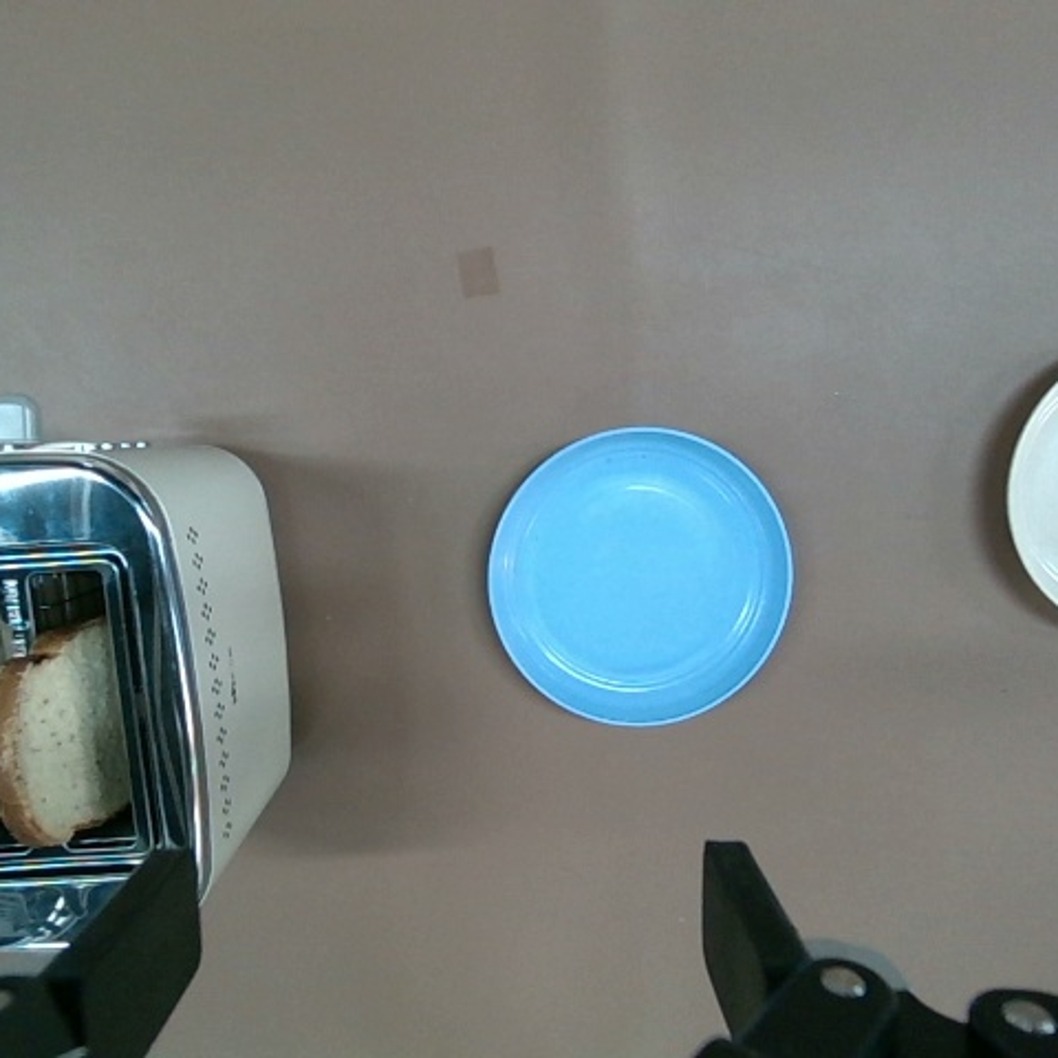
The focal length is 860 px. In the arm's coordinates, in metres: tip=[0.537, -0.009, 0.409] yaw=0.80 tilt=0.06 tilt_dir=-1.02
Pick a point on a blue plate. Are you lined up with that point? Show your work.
Blue plate: at (640, 574)
Where the gripper would land: (504, 542)
Gap right in the picture ≈ 0.090 m
Gap up in the picture ≈ -0.025 m
Picture right, in the arm's axes = (cos(yaw), sin(yaw)) = (cos(0.80), sin(0.80)) = (0.697, 0.717)
Picture up, in the arm's axes = (-sin(yaw), cos(yaw)) = (-0.717, 0.697)
Move = gap right · picture right + gap up · picture up = 0.090 · (0.697, 0.717) + (-0.025) · (-0.717, 0.697) = (0.081, 0.047) m
New position = tip + move = (0.537, -0.009) + (0.081, 0.047) = (0.618, 0.038) m
Length of the move = √(0.081² + 0.047²) = 0.094 m
Lined up (within 0.02 m)? 0.094 ≥ 0.02, so no
